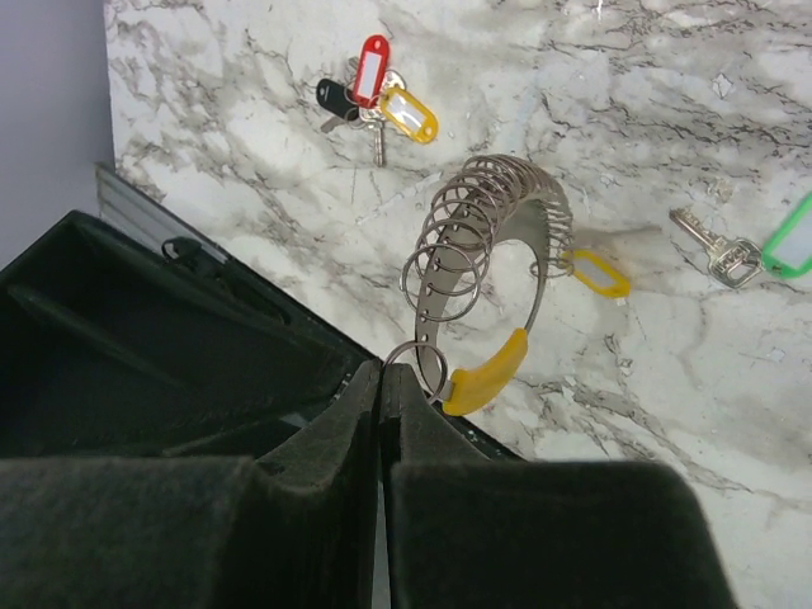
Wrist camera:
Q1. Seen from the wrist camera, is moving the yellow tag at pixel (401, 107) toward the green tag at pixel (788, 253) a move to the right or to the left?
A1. right

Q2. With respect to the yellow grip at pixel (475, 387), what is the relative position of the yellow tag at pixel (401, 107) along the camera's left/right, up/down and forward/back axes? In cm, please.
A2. left: 3, up: 17 and forward: 16

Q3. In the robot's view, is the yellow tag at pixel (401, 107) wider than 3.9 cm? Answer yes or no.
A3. No

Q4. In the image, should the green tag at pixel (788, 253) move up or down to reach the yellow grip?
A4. down

